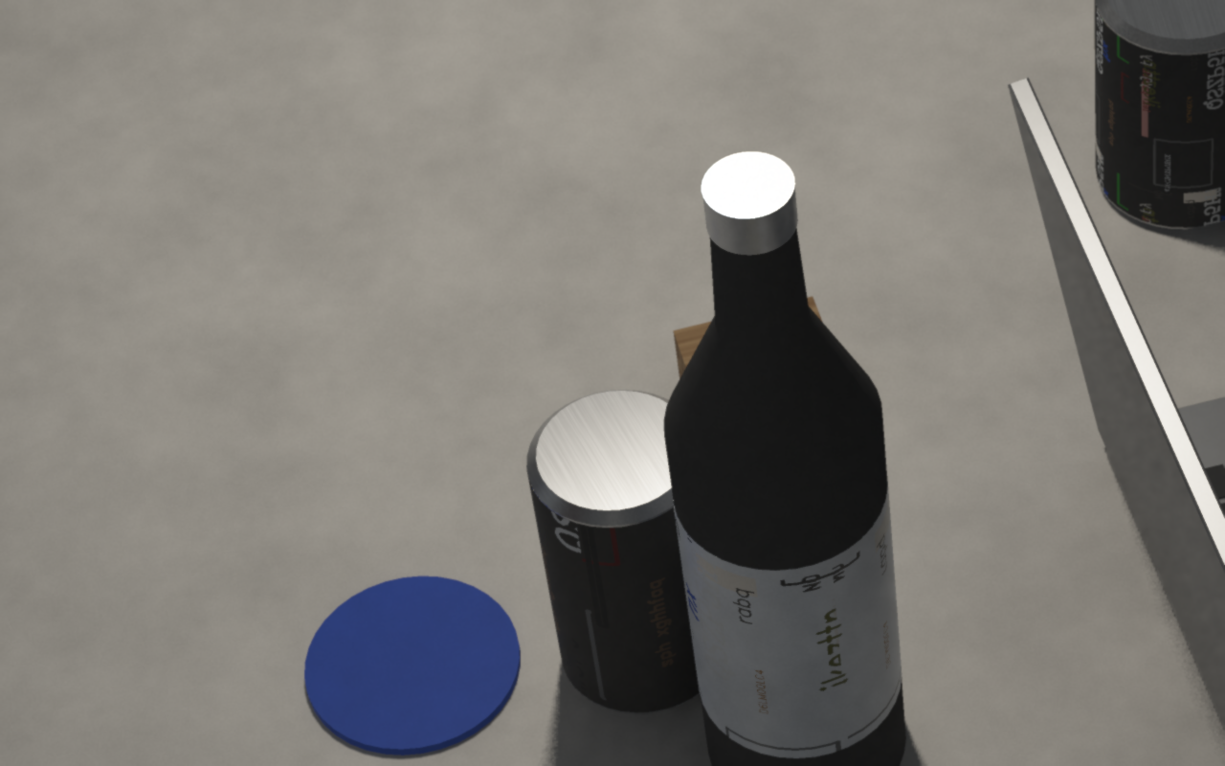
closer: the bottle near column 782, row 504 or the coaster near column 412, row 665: bottle
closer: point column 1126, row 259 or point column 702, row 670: point column 702, row 670
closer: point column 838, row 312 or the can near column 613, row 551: can near column 613, row 551
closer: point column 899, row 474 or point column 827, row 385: point column 827, row 385
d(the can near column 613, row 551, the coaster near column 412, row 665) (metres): 0.14
